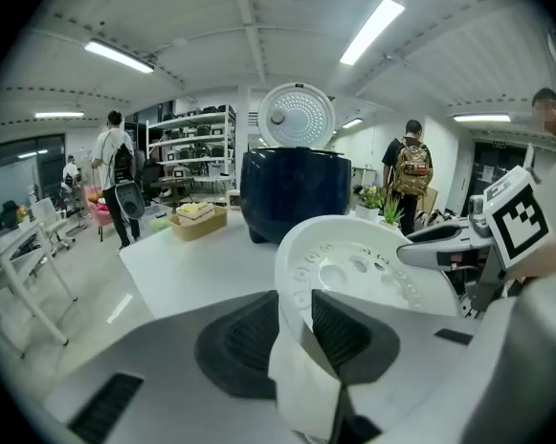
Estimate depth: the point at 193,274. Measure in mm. 248 mm.
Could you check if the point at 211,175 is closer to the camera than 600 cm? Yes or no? Yes.
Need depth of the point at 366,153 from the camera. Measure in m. 3.772 m.
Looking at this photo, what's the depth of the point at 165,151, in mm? 3013 mm.
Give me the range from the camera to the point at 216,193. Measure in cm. 313.6 cm.
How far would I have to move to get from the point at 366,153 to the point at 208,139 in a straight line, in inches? 170.5 in.
